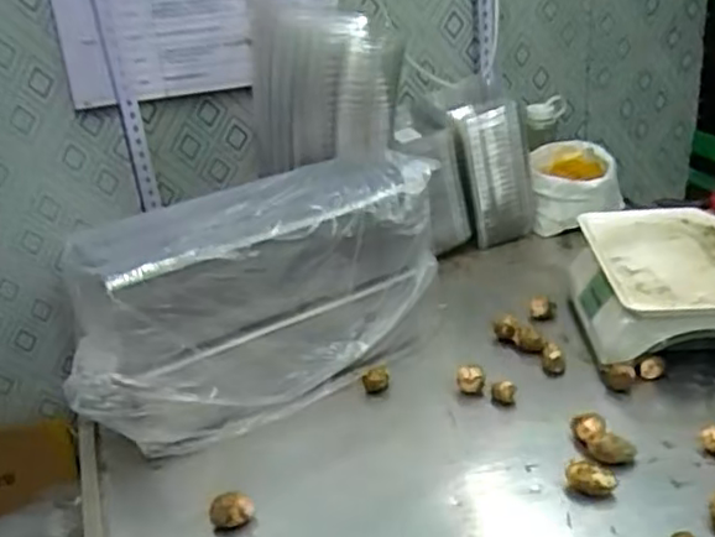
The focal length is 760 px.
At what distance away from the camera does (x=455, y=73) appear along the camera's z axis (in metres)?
1.524

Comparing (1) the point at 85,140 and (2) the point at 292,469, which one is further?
(1) the point at 85,140

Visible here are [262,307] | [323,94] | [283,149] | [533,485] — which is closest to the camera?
[533,485]

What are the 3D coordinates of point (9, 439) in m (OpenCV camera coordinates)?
(-0.694, 0.341, 1.517)

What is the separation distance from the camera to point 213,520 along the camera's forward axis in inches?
33.59

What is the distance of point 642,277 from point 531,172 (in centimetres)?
36.3

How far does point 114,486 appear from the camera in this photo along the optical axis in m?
0.936

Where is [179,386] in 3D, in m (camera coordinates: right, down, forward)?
(-0.211, 0.141, 0.907)

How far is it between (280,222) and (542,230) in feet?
1.958

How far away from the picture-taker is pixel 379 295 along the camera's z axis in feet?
3.450

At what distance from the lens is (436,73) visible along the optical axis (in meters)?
1.520

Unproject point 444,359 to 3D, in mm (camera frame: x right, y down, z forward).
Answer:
(129, 134, 1123)

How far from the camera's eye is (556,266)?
4.330ft

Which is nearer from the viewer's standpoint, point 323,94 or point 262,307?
point 262,307

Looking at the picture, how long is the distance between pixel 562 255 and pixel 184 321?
70.7 centimetres

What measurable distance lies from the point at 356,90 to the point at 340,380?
412 mm

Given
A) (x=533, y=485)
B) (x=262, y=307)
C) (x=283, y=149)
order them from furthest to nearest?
(x=283, y=149) → (x=262, y=307) → (x=533, y=485)

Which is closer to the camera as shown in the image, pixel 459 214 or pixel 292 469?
pixel 292 469

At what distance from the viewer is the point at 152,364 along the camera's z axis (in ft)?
2.967

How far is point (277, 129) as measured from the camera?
140.4 cm

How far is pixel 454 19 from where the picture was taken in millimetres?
1430

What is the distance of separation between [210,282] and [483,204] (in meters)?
0.589

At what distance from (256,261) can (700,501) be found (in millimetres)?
575
